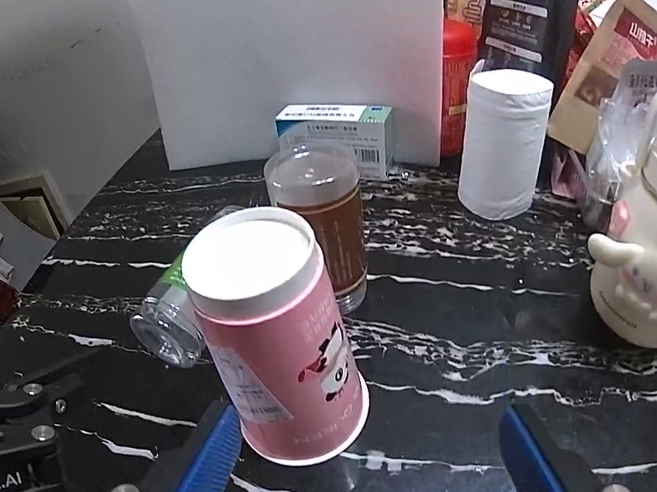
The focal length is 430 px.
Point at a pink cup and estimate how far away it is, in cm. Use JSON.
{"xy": [254, 268], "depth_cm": 16.9}
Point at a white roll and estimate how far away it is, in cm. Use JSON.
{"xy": [508, 102], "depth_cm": 31.1}
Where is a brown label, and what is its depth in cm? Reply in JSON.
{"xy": [338, 222], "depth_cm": 26.5}
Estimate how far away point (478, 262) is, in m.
0.360
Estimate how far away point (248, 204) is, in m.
0.442
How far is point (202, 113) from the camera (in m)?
0.460
